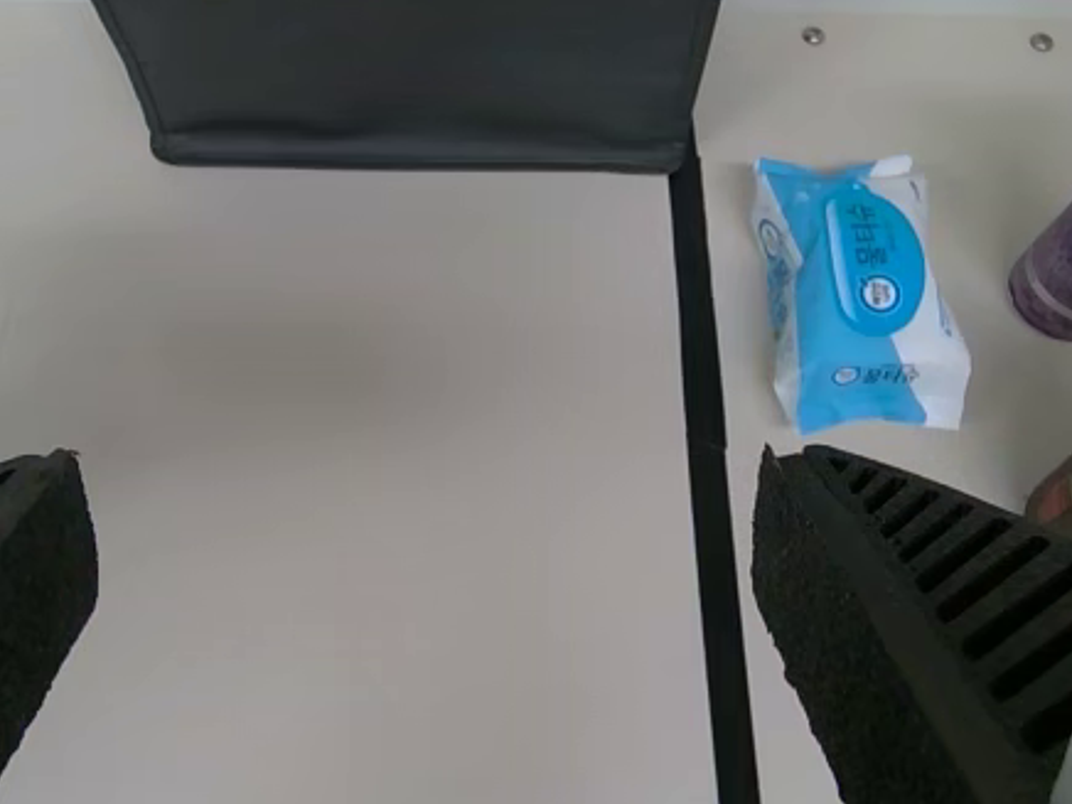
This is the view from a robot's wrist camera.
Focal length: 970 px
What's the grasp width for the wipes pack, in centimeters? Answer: 7.5
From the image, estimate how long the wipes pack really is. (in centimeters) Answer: 12.7
